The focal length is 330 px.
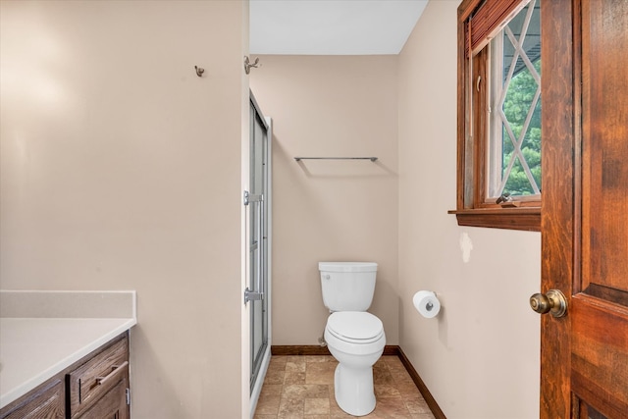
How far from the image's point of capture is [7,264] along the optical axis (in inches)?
54.7

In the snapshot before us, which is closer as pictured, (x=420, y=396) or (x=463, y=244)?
(x=463, y=244)

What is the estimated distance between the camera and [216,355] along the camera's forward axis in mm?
1396

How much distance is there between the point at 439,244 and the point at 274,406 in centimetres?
137

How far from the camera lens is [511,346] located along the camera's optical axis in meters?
1.21

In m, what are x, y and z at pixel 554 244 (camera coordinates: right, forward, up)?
(0.56, 0.77, -0.08)

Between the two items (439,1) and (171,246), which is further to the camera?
(439,1)

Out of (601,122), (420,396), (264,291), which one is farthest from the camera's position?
(264,291)

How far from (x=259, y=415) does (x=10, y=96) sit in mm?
1973

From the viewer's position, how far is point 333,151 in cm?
269

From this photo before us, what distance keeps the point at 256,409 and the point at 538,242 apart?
176cm

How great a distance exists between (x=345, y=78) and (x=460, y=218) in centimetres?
164

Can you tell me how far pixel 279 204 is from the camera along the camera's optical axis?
106 inches

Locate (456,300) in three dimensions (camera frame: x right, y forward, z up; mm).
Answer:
(713, 1653, -456)

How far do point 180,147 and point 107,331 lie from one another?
2.49 ft

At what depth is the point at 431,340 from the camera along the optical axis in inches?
78.1

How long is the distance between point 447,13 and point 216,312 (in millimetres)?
1893

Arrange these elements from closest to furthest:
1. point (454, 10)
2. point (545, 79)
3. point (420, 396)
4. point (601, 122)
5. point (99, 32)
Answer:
point (601, 122) → point (545, 79) → point (99, 32) → point (454, 10) → point (420, 396)

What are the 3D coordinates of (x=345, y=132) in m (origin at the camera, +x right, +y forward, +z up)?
(0.26, 2.69, 0.62)

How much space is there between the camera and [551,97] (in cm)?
77

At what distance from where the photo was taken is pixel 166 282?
1.40m

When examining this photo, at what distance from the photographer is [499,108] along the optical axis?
1.44 metres
